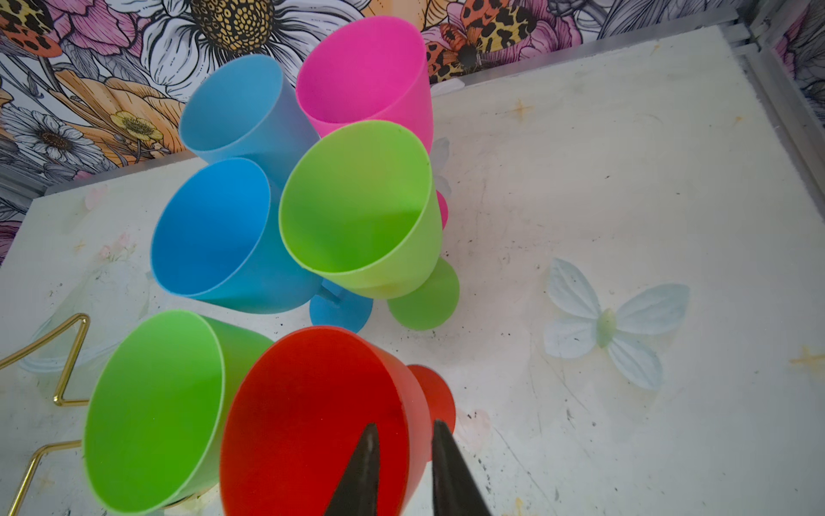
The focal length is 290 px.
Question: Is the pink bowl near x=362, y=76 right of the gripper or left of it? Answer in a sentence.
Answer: Horizontally, the pink bowl near x=362, y=76 is offset from the gripper to the left.

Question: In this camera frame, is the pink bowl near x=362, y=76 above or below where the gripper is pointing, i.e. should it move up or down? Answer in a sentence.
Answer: In image space, the end effector points at the pink bowl near x=362, y=76 after moving up.

